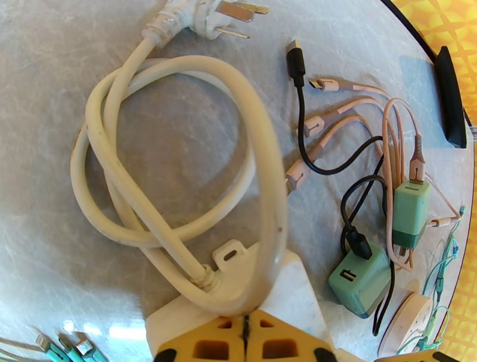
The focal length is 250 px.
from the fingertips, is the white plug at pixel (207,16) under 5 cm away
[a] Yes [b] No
b
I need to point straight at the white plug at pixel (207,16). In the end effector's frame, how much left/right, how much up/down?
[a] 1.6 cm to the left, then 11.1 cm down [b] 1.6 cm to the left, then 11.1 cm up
b
